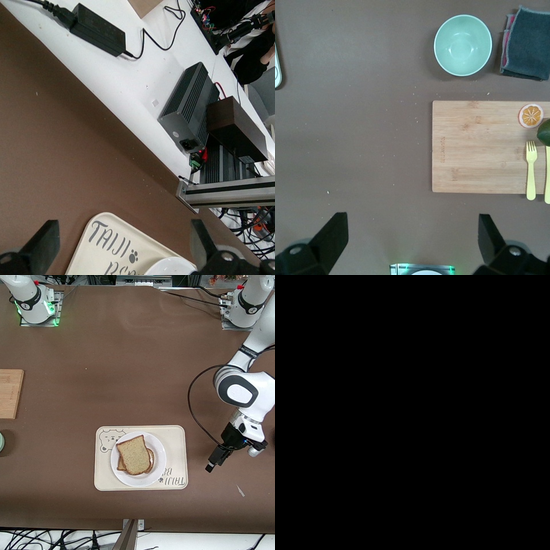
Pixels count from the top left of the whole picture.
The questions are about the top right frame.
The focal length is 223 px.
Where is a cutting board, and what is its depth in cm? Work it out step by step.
Position in the image: (486, 146)
Edge pixels: (501, 193), (502, 100)
Size in pixels = √((502 − 501)² + (193 − 100)²) = 93 px
True size ≈ 23.8 cm
Depth = focal length × true size / size in pixels = 223 × 23.8 / 93 = 57.1 cm
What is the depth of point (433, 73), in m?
0.526
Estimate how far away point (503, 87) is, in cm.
52.5
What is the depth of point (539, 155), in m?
0.545
